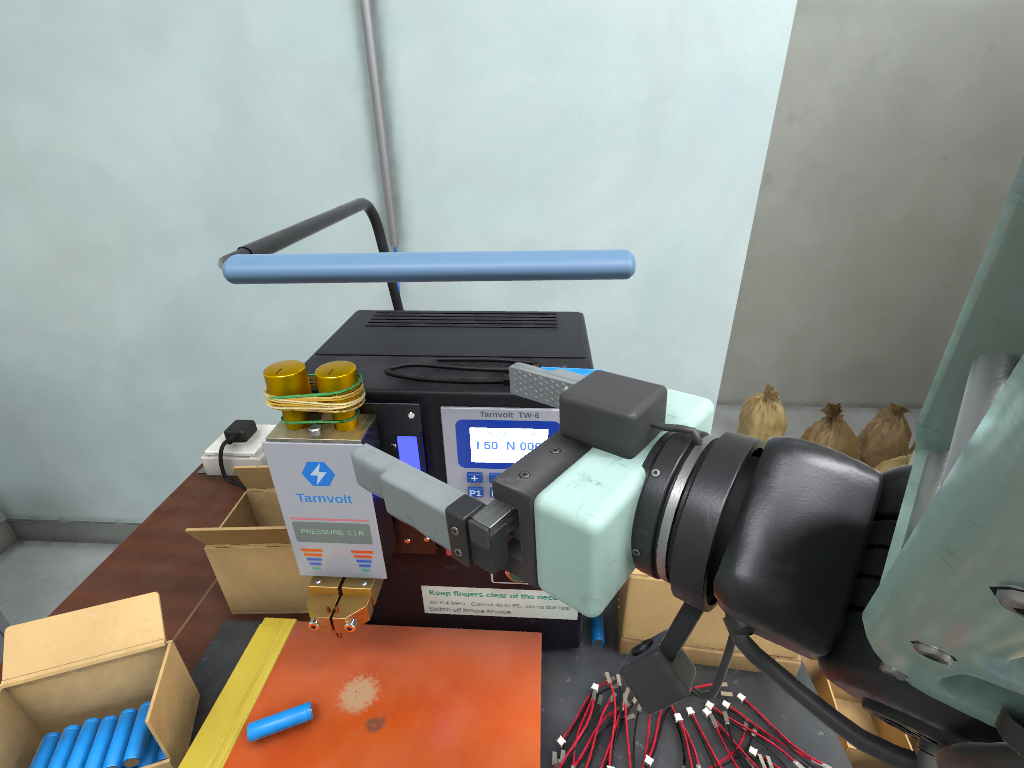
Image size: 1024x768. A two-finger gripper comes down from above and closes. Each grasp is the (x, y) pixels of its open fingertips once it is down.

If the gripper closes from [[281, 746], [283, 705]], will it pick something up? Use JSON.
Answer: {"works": true}

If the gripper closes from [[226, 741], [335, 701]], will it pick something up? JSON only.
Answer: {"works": true}

